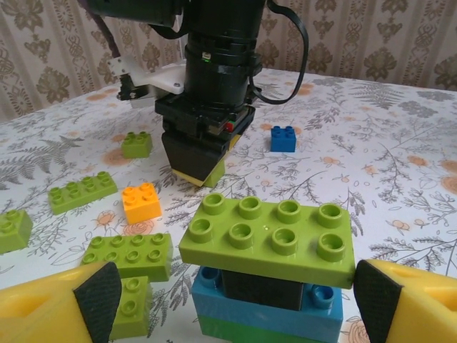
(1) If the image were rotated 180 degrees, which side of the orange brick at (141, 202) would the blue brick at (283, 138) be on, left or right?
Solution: Left.
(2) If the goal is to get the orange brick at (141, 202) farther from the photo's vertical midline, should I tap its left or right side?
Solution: Right.
